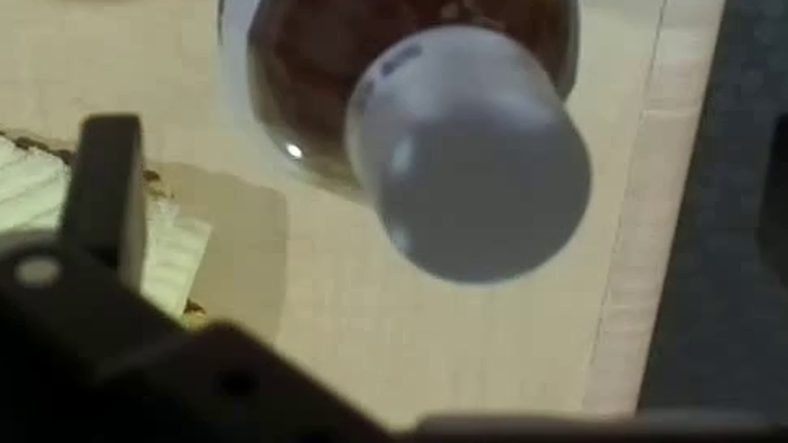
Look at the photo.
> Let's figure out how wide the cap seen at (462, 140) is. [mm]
Just about 30 millimeters.
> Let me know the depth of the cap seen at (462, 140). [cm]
The depth is 16.3 centimeters.
